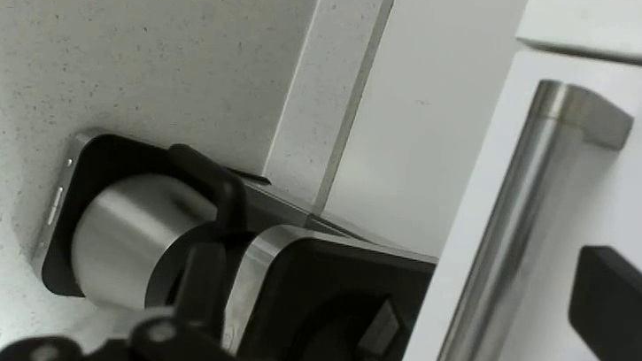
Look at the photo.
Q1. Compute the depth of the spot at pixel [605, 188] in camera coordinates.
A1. 201 mm.

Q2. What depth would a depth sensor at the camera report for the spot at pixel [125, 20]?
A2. 665 mm.

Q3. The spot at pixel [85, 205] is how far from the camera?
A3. 647 mm.

